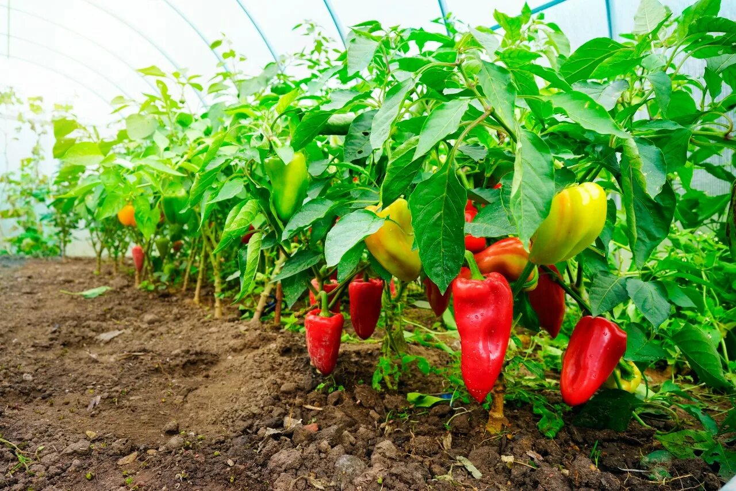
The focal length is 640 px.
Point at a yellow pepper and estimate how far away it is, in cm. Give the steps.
Location: (395, 241)
Edge pixels: (388, 205), (403, 280)
Size in the image = √((403 − 388)² + (280 − 205)²) = 76 px
Physical size ≈ 9.8 cm
Depth = focal length × physical size ÷ size in the image = 640 × 9.8 ÷ 76 = 82.5 cm
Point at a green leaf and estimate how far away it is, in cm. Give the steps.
Location: (440, 225)
Edge pixels: (439, 170), (441, 291)
Size in the image = √((441 − 439)² + (291 − 170)²) = 121 px
Physical size ≈ 12.9 cm
Depth = focal length × physical size ÷ size in the image = 640 × 12.9 ÷ 121 = 68.2 cm
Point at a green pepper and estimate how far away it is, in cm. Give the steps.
Location: (288, 184)
Edge pixels: (286, 221), (294, 153)
Size in the image = √((294 − 286)² + (221 − 153)²) = 68 px
Physical size ≈ 9.7 cm
Depth = focal length × physical size ÷ size in the image = 640 × 9.7 ÷ 68 = 91.3 cm
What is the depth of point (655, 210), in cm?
73.3
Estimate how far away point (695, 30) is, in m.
0.769
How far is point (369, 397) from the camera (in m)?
1.050
